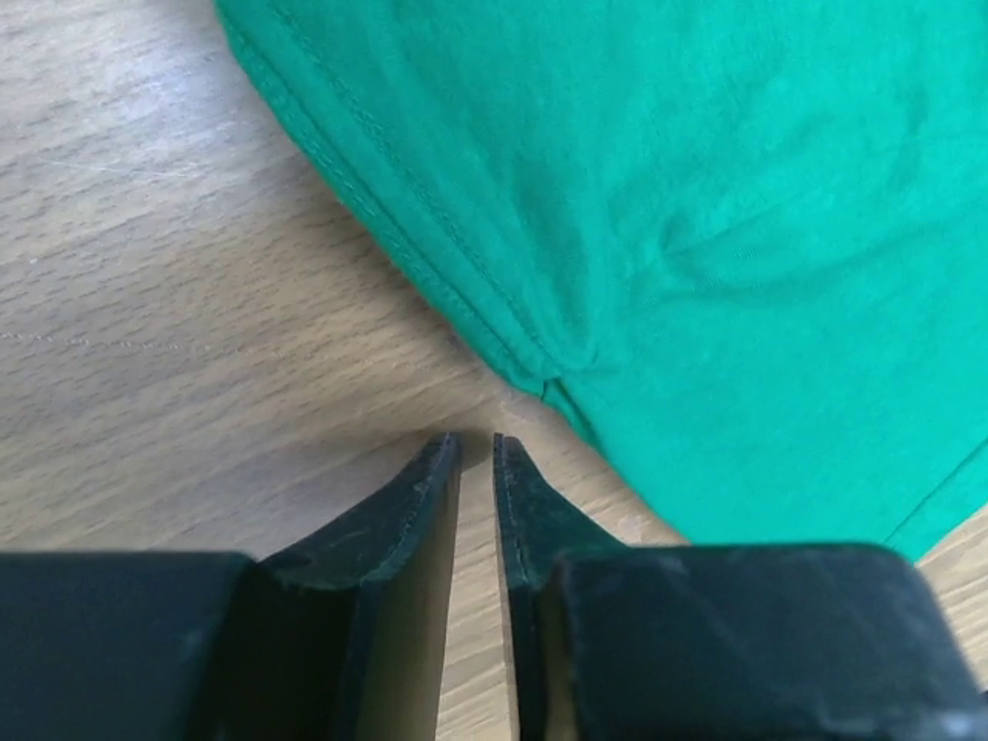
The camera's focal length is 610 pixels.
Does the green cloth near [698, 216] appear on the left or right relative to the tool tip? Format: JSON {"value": "right"}
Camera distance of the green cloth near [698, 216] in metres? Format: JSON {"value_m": 0.137}
